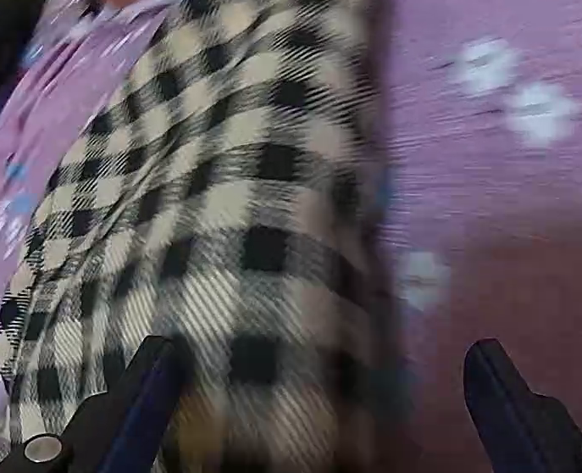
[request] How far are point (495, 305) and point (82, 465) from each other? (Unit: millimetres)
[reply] 120
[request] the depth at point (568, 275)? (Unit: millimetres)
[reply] 132
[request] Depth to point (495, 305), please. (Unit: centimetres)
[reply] 14.5
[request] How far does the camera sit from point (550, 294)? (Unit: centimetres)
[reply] 13.4
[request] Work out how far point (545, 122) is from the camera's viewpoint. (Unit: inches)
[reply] 6.1
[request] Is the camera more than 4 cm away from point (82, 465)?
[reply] Yes
